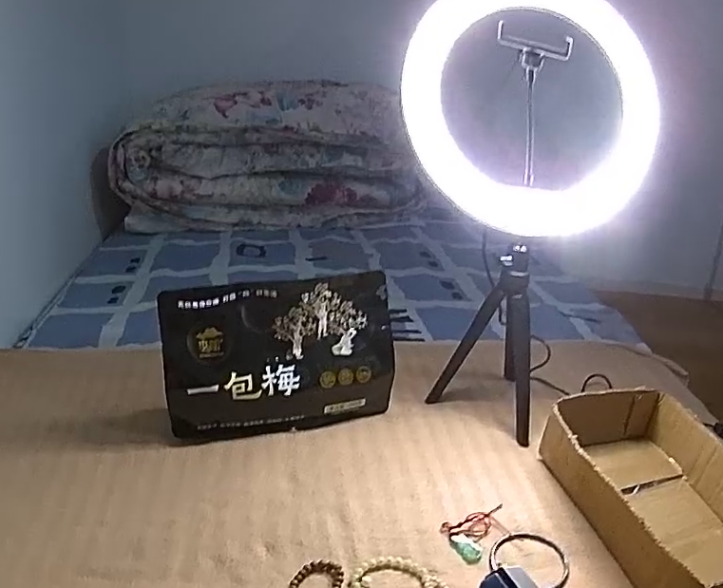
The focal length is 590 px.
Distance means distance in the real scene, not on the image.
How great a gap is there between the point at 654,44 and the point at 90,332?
201.6 cm

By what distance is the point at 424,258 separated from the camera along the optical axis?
1.19m

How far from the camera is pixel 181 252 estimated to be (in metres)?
1.14

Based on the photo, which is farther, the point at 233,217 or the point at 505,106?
the point at 233,217

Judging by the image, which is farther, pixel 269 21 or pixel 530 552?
pixel 269 21

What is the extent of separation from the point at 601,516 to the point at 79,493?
1.551ft

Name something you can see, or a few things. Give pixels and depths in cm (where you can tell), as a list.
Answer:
- ring light (528, 101)
- tan blanket (84, 513): 43.8 cm

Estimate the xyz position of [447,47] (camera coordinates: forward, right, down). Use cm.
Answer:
(50.3, 8.7, -22.6)

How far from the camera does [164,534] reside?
1.414 feet

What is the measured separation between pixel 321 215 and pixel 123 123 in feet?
2.07

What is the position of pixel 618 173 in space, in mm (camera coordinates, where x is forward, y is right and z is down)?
(550, 264, -129)

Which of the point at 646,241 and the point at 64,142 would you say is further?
the point at 646,241

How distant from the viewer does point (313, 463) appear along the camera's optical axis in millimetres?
541

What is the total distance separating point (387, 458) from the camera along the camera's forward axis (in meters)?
0.56

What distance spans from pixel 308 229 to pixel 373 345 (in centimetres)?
75.3

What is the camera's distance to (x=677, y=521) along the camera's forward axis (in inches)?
19.06

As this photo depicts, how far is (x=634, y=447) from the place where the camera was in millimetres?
591

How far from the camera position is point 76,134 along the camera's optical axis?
3.565 ft
